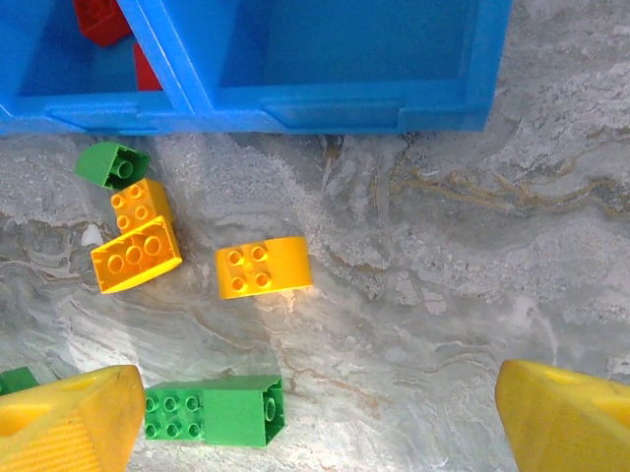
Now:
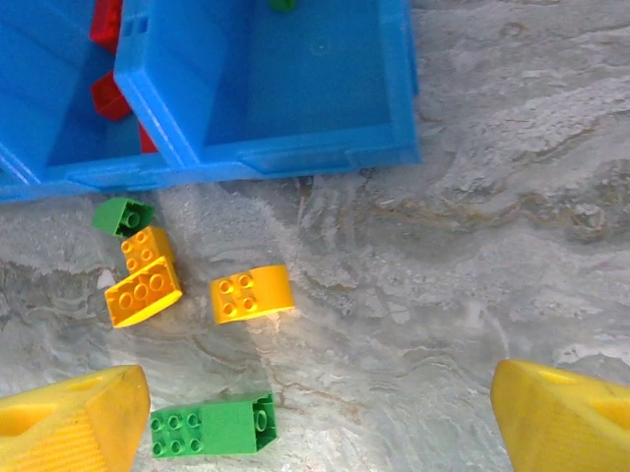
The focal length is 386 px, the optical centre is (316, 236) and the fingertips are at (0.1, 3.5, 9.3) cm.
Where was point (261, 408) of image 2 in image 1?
[270, 395]
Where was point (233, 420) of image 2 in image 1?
[239, 408]
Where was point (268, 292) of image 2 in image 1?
[284, 268]
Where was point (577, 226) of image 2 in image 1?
out of view
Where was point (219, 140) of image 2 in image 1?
[235, 82]
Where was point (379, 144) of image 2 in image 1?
[445, 103]
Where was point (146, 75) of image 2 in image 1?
out of view
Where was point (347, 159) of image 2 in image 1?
[397, 119]
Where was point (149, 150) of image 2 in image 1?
[147, 88]
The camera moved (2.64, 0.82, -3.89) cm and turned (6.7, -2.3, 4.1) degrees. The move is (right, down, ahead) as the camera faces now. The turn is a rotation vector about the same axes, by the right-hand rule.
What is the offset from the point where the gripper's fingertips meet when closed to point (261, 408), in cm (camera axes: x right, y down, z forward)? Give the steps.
Same point in image 1: (270, 395)
Lens distortion: small
Corrected for the turn = (270, 395) rotated by (-6.7, 2.3, -4.1) degrees = (297, 453)
Shift in y = 453 − 408 = 45 px
Pixels from centre = 453 − 236 = 217 px
Depth = (focal length × move down − pixels from centre × move ahead) ÷ shift = (386 × 0.82 − 217 × (-3.89)) ÷ 45 = (316.52 − (-844.13)) ÷ 45 = 1160.65 ÷ 45 = 25.8 cm
Right of the camera = (x − centre x) × depth ÷ focal length = (261 − 316) × 25.8 ÷ 386 = -3.7 cm
Down from the camera = (y − centre y) × depth ÷ focal length = (408 − 236) × 25.8 ÷ 386 = 11.5 cm
From the fingertips = (right, down, depth) − fingertips = (-3.7, 11.5, 25.8) − (0.1, 3.5, 9.3) = (-3.8, 8.0, 16.5) cm
Between the fingers? no
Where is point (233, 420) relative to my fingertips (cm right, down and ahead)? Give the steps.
Same point in image 1: (239, 408)
Lens distortion: small
Corrected for the turn = (239, 408) rotated by (-6.7, 2.3, -4.1) degrees = (265, 469)
Shift in y = 469 − 420 = 49 px
Pixels from centre = 469 − 236 = 233 px
Depth = (focal length × move down − pixels from centre × move ahead) ÷ shift = (386 × 0.82 − 233 × (-3.89)) ÷ 49 = (316.52 − (-906.37)) ÷ 49 = 1222.89 ÷ 49 = 25.0 cm
Right of the camera = (x − centre x) × depth ÷ focal length = (233 − 316) × 25.0 ÷ 386 = -5.4 cm
Down from the camera = (y − centre y) × depth ÷ focal length = (420 − 236) × 25.0 ÷ 386 = 11.9 cm
From the fingertips = (right, down, depth) − fingertips = (-5.4, 11.9, 25.0) − (0.1, 3.5, 9.3) = (-5.5, 8.4, 15.7) cm
Between the fingers? no
